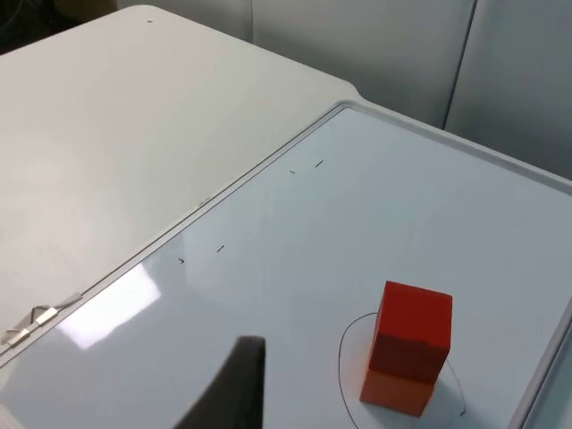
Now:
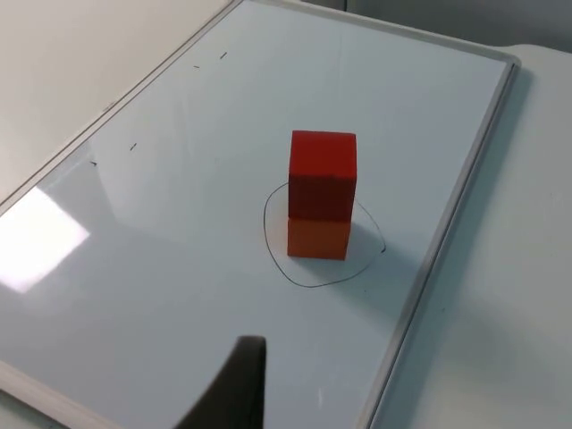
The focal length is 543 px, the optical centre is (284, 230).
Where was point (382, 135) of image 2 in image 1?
[472, 276]
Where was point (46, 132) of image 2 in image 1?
[142, 219]
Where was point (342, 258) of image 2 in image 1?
[417, 416]
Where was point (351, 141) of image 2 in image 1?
[448, 304]
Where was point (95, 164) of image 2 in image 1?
[182, 261]
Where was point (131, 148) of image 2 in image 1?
[218, 250]
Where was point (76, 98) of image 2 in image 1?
[174, 188]
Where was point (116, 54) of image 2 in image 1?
[218, 147]
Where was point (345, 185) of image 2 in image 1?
[436, 352]
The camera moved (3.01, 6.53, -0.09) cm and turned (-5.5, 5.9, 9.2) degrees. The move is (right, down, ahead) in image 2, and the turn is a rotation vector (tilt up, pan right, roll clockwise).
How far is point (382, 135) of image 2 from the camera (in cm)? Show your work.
Same point in image 1: (472, 276)
Lens distortion: small
With the camera's turn undone = (472, 276) rotated by (5.5, -5.9, -9.2) degrees = (412, 198)
Parallax in y = 198 - 135 = 63 px
Pixels from centre = 198 - 230 = -32 px
Depth = (focal length × move down - pixels from centre × move ahead) / parallax = (543 × 6.53 - (-32) × (-0.09)) / 63 = (3545.79 - 2.88) / 63 = 3542.91 / 63 = 56.2 cm
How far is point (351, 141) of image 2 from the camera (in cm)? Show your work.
Same point in image 1: (448, 304)
Lens distortion: small
With the camera's turn undone = (448, 304) rotated by (5.5, -5.9, -9.2) degrees = (393, 229)
Parallax in y = 229 - 141 = 88 px
Pixels from centre = 229 - 230 = -1 px
Depth = (focal length × move down - pixels from centre × move ahead) / parallax = (543 × 6.53 - (-1) × (-0.09)) / 88 = (3545.79 - 0.09) / 88 = 3545.7 / 88 = 40.3 cm
